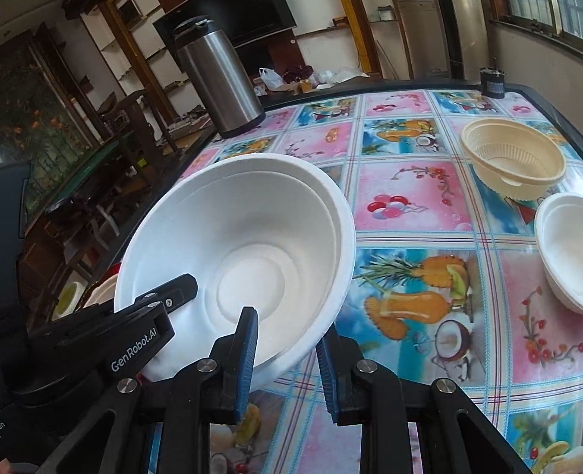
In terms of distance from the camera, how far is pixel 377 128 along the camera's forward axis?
0.402 meters

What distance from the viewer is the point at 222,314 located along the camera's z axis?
0.563ft

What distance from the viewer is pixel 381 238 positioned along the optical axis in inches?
9.87

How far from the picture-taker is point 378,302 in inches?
8.22

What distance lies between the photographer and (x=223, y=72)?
0.494 meters

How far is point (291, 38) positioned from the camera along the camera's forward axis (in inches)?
72.67

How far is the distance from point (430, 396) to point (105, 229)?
8.925ft

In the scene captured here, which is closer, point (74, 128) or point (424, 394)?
point (424, 394)

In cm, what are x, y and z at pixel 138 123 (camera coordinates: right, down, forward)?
(-83.0, -63.8, 119.8)

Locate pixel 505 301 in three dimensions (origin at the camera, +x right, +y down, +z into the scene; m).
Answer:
(0.178, 0.050, 0.163)

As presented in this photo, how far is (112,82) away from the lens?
234.4cm

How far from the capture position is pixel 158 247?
17.5 centimetres

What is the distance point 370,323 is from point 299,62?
2.439m

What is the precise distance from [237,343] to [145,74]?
3186 millimetres

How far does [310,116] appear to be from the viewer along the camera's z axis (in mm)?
523

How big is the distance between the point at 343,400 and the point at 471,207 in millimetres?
258

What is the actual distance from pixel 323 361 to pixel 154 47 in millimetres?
3136

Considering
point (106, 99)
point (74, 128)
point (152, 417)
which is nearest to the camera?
point (152, 417)

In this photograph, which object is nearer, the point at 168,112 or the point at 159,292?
the point at 159,292

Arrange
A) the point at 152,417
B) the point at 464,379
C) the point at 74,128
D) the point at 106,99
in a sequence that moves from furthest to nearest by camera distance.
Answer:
the point at 106,99 → the point at 74,128 → the point at 464,379 → the point at 152,417

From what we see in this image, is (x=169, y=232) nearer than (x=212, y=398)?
No

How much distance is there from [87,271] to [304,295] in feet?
6.431

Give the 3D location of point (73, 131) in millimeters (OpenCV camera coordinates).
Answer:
(-2603, -1328, 2216)
